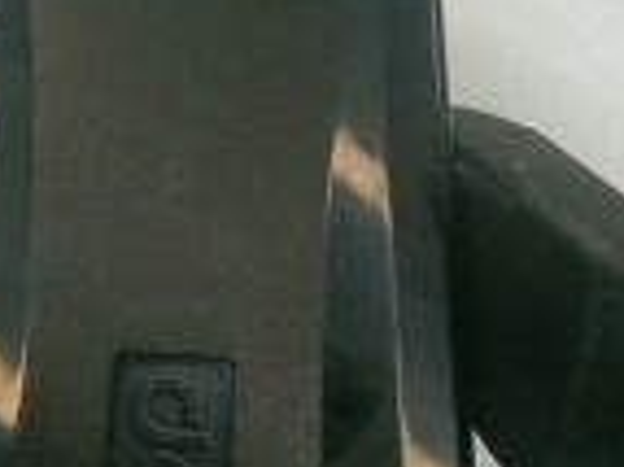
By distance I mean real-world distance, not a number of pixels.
The Euclidean distance from the point at column 486, row 346 to the point at column 58, row 229 measures 3.8 cm.
From the lens, the point at column 538, row 181 is about 8.5 cm away.
The point at column 189, row 176 sits 8.1 cm from the camera.
The scene depth at the point at column 486, row 346 is 8.6 cm.
